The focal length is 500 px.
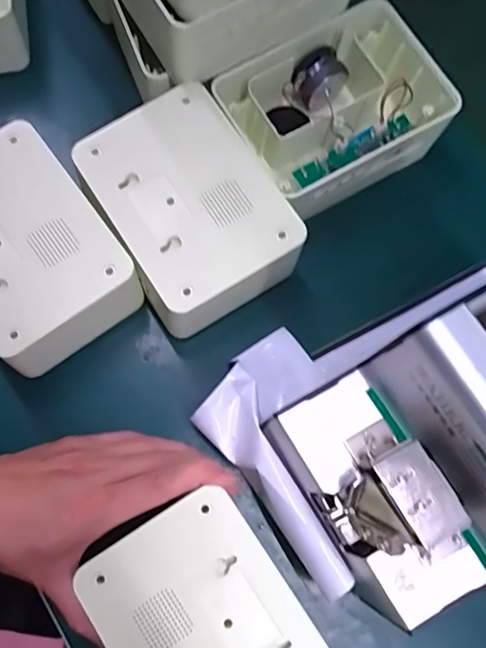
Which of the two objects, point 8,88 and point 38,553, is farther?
point 8,88

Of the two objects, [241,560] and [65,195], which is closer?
[241,560]

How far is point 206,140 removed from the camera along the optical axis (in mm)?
349

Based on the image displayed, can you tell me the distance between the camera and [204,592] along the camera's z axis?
0.260 m

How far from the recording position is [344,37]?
0.400 m

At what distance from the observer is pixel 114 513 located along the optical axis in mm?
263

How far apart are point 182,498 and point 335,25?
34.4cm

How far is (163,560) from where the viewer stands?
0.263m

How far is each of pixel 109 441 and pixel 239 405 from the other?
0.086m

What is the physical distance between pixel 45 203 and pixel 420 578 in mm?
302

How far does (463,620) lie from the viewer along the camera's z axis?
0.312 m

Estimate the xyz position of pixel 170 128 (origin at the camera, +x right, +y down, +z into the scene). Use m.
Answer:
(-0.051, -0.128, 0.348)

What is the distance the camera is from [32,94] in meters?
0.453

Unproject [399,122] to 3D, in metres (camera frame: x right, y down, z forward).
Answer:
(0.107, -0.139, 0.393)

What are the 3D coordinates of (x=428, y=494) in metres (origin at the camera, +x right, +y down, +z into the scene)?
(0.086, 0.081, 0.239)

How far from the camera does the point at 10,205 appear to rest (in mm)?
314

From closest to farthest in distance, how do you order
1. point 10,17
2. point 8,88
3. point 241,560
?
point 241,560 → point 10,17 → point 8,88

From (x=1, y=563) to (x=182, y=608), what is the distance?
0.105m

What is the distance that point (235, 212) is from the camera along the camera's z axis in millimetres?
330

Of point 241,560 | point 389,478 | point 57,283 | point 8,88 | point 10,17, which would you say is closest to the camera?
point 389,478

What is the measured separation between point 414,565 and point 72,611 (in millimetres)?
190

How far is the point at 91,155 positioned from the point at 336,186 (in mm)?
168

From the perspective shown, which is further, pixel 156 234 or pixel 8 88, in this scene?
pixel 8 88
